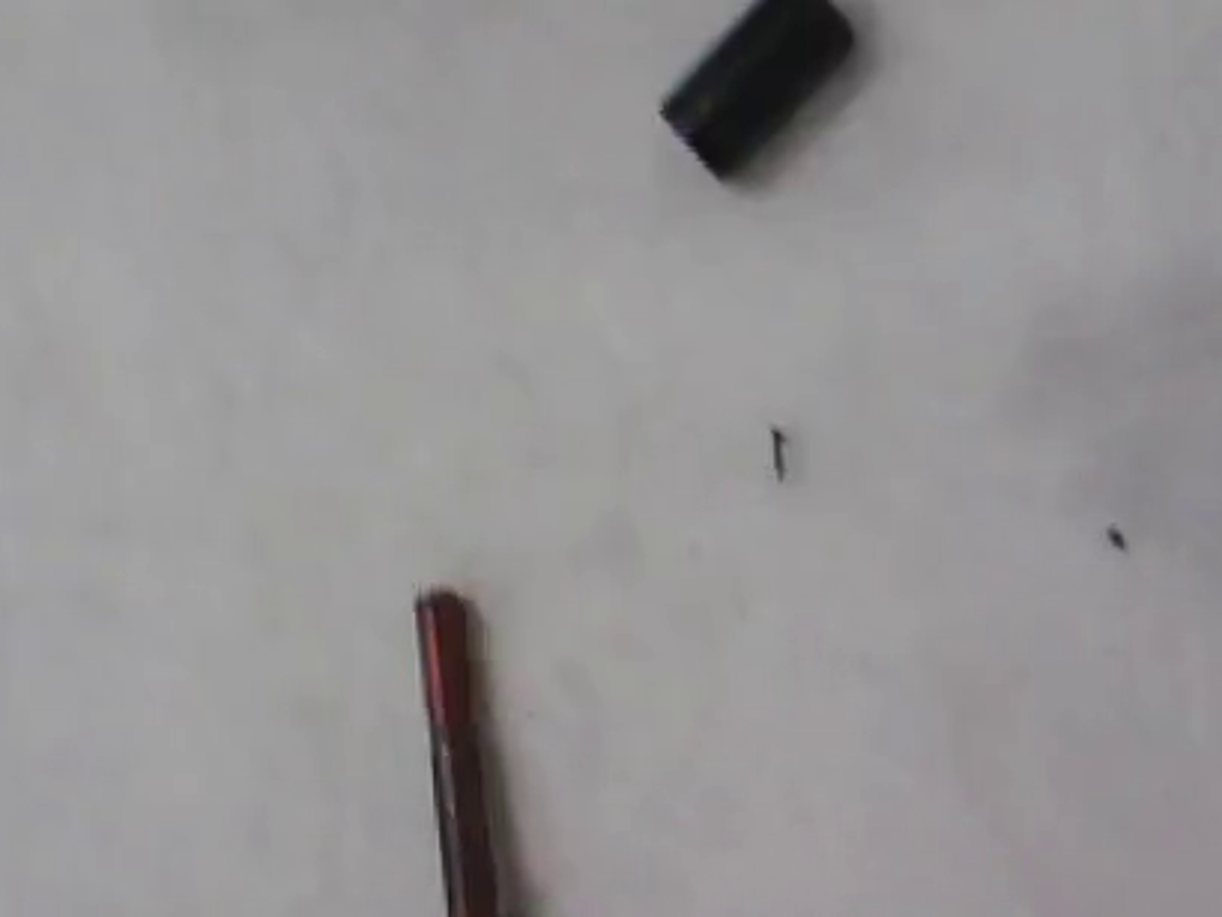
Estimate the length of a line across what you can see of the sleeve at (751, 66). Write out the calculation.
Real size ≈ 1.7 cm
Edge pixels: (722, 39), (799, 110)
Size in pixels = √((799 - 722)² + (110 - 39)²) = 105 px
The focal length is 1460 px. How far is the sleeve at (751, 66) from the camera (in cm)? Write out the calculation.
Depth = focal length × real size / size in pixels = 1460 × 1.7 / 105 = 23.6 cm
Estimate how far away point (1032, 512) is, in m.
0.227
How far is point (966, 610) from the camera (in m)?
0.229
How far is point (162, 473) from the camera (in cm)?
29.9
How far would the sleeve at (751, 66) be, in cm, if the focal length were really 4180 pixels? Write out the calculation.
Depth = focal length × real size / size in pixels = 4180 × 1.7 / 105 = 67.7 cm
